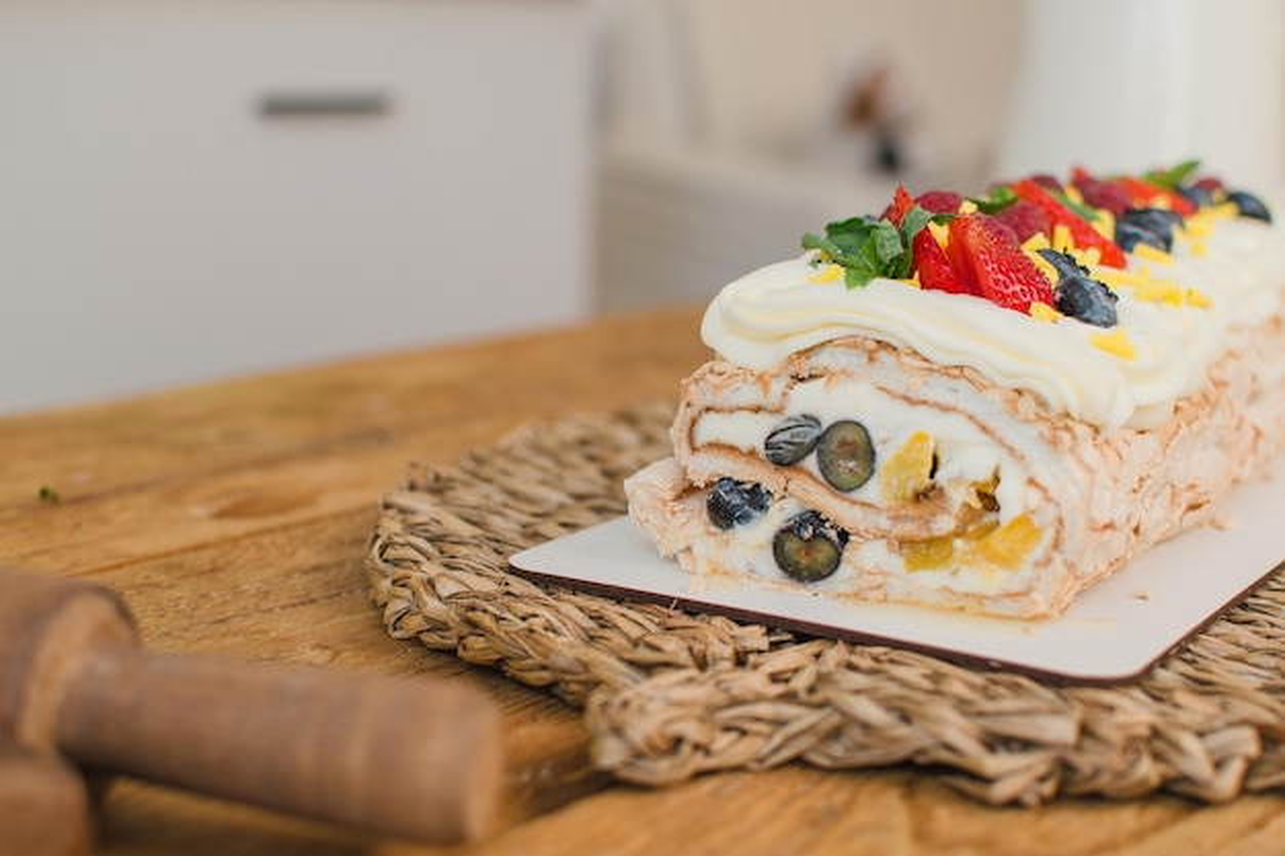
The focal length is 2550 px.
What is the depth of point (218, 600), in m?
0.61
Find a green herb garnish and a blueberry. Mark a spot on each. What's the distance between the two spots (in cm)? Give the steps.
Green herb garnish: at (871, 247), depth ≈ 60.5 cm
Blueberry: at (809, 547), depth ≈ 59.9 cm
Offset in the image plane ≈ 7.2 cm
Depth offset = 60.5 - 59.9 = 0.6 cm
Distance = √(offset in the image plane² + depth offset²) = √(7.2² + 0.6²) = 7.2 cm
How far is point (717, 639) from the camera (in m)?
0.56
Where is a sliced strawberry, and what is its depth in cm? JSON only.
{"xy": [1070, 222], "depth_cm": 67.4}
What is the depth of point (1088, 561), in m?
0.58
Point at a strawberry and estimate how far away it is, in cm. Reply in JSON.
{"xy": [996, 263], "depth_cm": 59.3}
